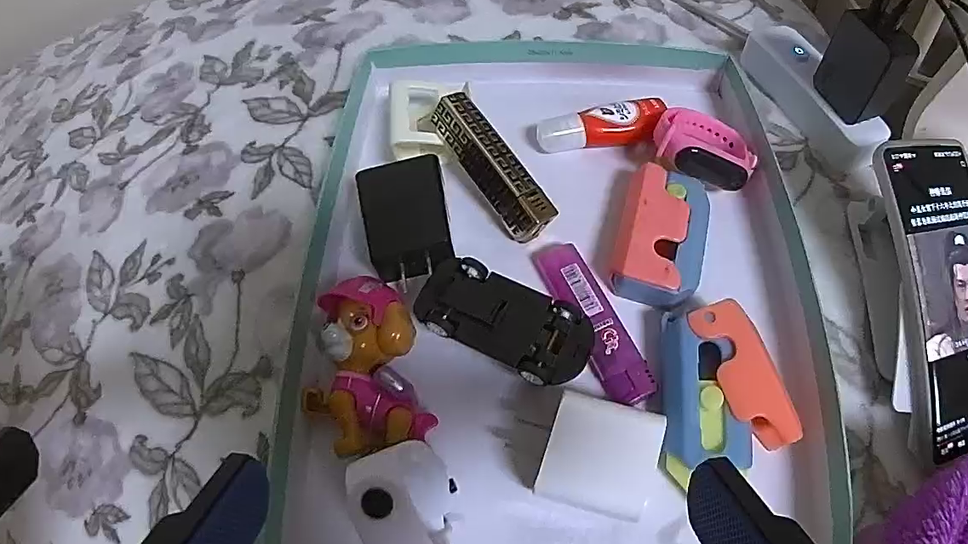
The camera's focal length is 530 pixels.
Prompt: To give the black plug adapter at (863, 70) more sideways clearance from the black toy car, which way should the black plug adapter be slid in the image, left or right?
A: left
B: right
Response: B

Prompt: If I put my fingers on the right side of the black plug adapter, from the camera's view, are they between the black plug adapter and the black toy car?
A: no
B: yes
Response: A

